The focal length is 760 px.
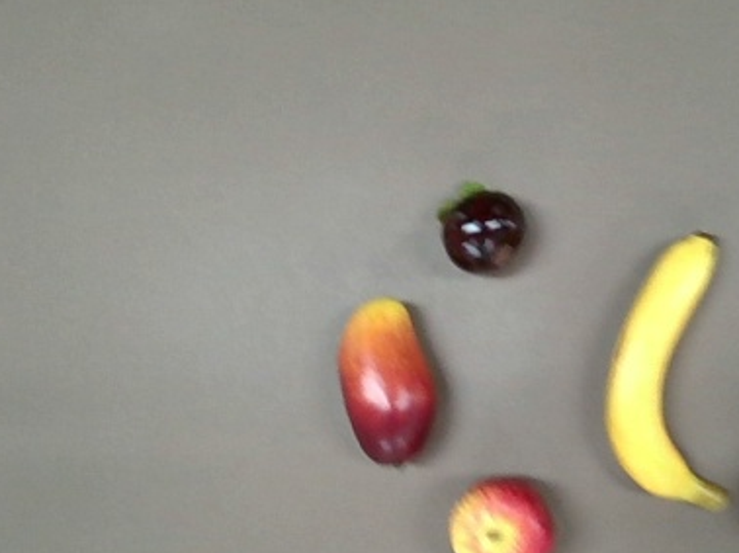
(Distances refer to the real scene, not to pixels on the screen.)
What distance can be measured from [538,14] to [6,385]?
1.766 ft

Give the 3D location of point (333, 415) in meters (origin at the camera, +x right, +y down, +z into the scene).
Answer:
(-0.027, 0.110, 0.595)

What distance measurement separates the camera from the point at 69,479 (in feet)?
2.164

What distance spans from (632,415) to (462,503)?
13.1 cm

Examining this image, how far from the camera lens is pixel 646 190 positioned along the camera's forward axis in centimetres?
53.7

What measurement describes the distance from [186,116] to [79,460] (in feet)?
0.992

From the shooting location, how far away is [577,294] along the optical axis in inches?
21.49

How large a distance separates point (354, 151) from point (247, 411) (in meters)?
0.224

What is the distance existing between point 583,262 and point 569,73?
0.141 meters

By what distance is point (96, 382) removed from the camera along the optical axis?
65.8 centimetres

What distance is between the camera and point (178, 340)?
639mm

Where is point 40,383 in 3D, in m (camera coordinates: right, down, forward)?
(-0.280, 0.094, 0.675)

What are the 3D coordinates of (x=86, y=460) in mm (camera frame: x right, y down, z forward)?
(-237, 157, 656)

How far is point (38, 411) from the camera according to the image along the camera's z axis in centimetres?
67.3

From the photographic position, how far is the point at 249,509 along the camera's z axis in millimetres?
610

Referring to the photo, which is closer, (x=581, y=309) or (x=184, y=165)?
(x=581, y=309)

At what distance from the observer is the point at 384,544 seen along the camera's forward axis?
574 mm

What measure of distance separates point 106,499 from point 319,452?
195mm

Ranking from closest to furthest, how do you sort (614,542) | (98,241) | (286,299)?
(614,542) → (286,299) → (98,241)

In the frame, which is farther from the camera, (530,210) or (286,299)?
(286,299)

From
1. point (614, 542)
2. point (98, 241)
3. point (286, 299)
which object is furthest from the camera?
point (98, 241)

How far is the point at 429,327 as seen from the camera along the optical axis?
57.8cm

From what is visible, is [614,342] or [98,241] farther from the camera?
[98,241]
